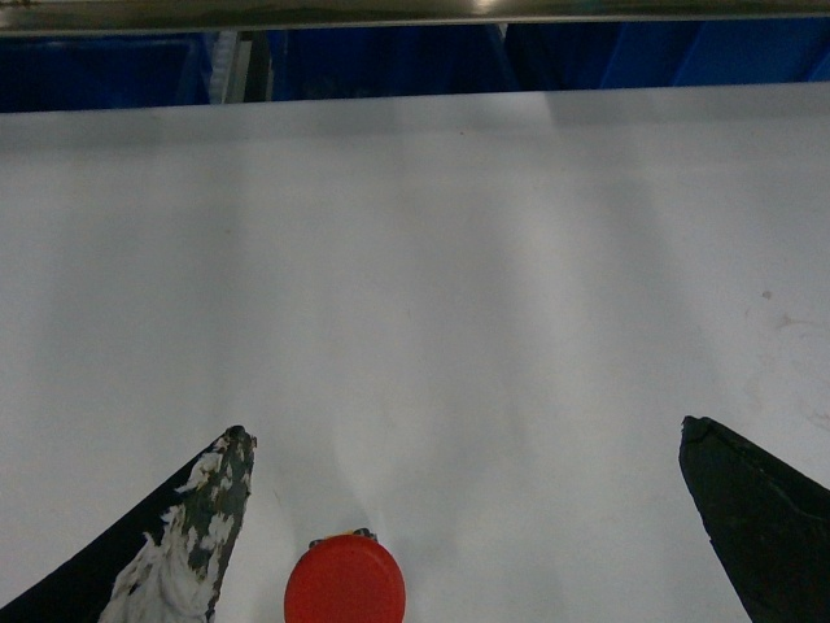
how far is the red button off the gripper centerline, left or right, in cm?
Answer:
Left: 3.3 centimetres
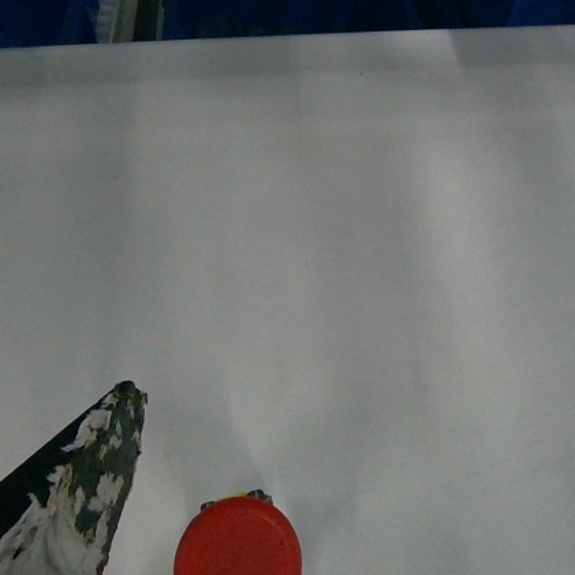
how far is the red button off the gripper centerline, left or right, in cm?
Answer:
Left: 3.3 centimetres
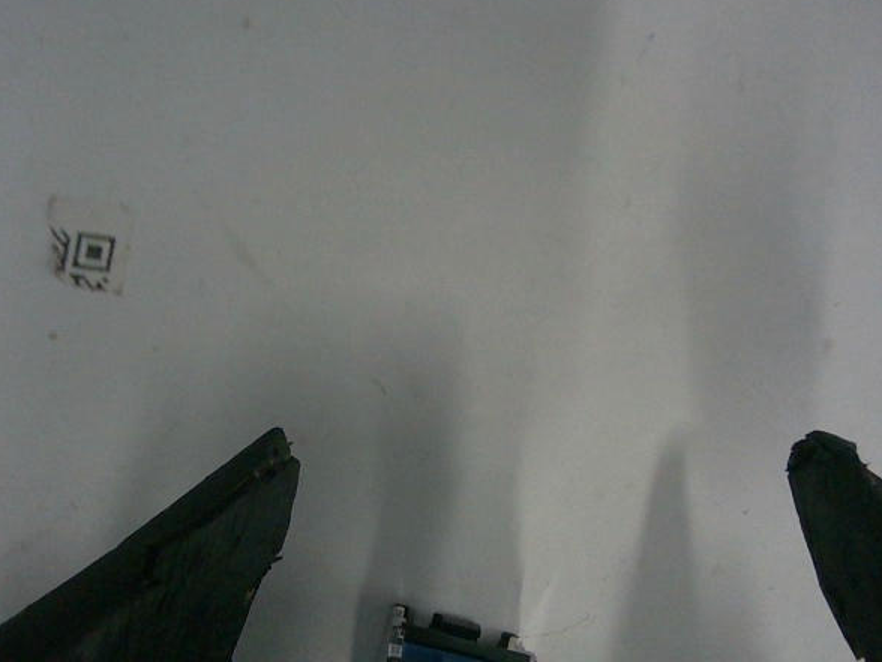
how far is the small square code sticker @ (90, 254) off the gripper centerline, left or right, in cm?
Answer:
Left: 9.3 centimetres
